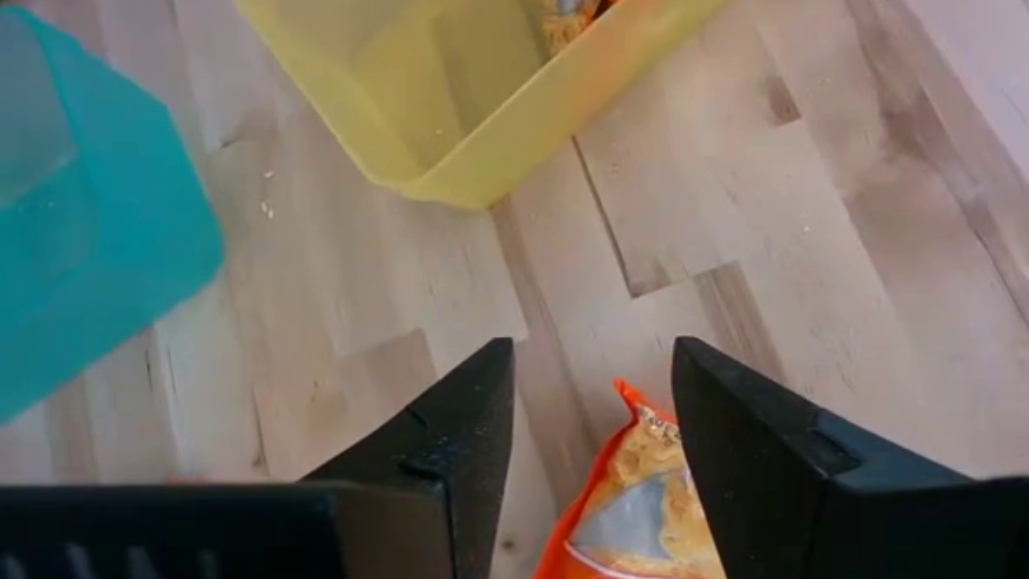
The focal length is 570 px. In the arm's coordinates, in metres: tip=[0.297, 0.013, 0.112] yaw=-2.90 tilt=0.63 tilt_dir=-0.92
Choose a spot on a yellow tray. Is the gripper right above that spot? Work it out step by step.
Yellow tray: pixel (466, 68)
Where the gripper would land: (662, 381)
Error right in the image: about -0.081 m
Error up in the image: about 0.139 m
Image right, in the arm's axes = (cos(yaw), sin(yaw)) = (cos(-2.90), sin(-2.90)) = (-0.971, -0.239)
Image up, in the arm's axes = (-sin(yaw), cos(yaw)) = (0.239, -0.971)
Move = error right * image right + error up * image up = -0.081 * (-0.971, -0.239) + 0.139 * (0.239, -0.971) = (0.112, -0.116) m
New position = tip + move = (0.297, 0.013) + (0.112, -0.116) = (0.409, -0.103) m
Length of the move = sqrt(0.112^2 + (-0.116)^2) = 0.161 m
Lined up (within 0.02 m)? 0.161 >= 0.02, so no
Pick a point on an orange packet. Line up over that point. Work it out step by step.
Orange packet: pixel (635, 510)
Where the gripper would land: (662, 381)
Error right in the image: about -0.006 m
Error up in the image: about -0.041 m
Image right, in the arm's axes = (cos(yaw), sin(yaw)) = (cos(-2.90), sin(-2.90)) = (-0.971, -0.239)
Image up, in the arm's axes = (-sin(yaw), cos(yaw)) = (0.239, -0.971)
Move = error right * image right + error up * image up = -0.006 * (-0.971, -0.239) + (-0.041) * (0.239, -0.971) = (-0.004, 0.041) m
New position = tip + move = (0.297, 0.013) + (-0.004, 0.041) = (0.293, 0.054) m
Length of the move = sqrt((-0.004)^2 + 0.041^2) = 0.041 m
Lined up before the move (within 0.02 m)? 0.041 >= 0.02, so no
